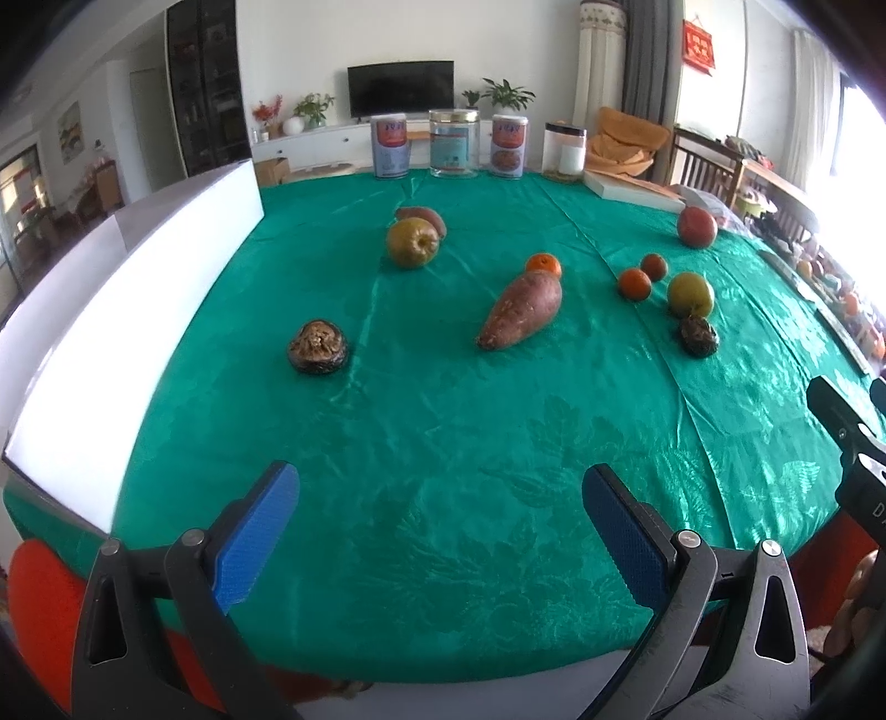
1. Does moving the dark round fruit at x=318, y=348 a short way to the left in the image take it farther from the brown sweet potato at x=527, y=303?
yes
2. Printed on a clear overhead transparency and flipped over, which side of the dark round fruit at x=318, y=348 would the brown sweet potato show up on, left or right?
left
